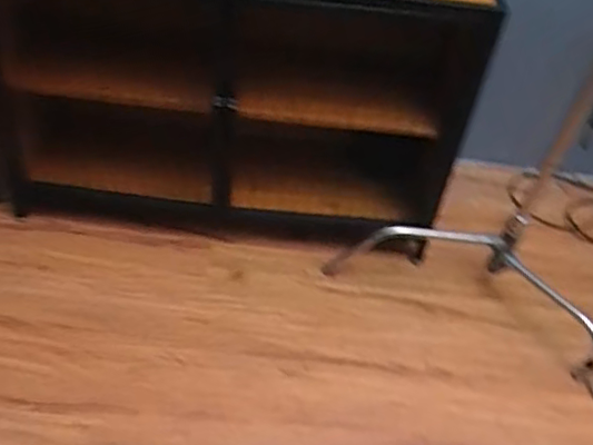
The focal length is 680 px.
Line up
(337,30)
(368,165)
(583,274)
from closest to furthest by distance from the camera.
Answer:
1. (337,30)
2. (368,165)
3. (583,274)

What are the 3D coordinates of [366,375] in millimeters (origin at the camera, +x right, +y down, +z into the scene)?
(173, 381, 1684)

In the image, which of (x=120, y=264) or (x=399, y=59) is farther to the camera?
(x=120, y=264)

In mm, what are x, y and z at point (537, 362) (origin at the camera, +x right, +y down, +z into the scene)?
(627, 364, 1772)

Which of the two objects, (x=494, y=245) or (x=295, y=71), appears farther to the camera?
(x=494, y=245)

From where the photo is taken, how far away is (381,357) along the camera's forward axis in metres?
1.729

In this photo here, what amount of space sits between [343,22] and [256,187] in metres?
0.530

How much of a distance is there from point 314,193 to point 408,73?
16.82 inches

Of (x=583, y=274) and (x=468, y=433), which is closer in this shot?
(x=468, y=433)

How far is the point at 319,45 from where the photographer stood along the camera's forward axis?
5.202 feet

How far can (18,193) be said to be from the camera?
1956 millimetres

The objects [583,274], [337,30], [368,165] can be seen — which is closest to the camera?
[337,30]

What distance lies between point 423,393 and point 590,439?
1.314 ft

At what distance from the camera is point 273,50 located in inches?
63.33

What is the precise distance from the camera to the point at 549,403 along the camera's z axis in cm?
168.8

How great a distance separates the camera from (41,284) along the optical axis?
1818 mm

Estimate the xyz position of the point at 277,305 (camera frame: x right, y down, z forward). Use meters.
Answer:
(-0.052, 0.226, 1.838)

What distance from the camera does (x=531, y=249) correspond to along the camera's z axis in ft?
6.537

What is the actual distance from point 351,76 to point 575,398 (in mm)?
972

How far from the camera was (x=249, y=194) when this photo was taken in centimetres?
188.4

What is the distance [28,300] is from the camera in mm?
1780

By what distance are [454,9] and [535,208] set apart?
0.868 metres

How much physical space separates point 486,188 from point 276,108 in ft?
2.617
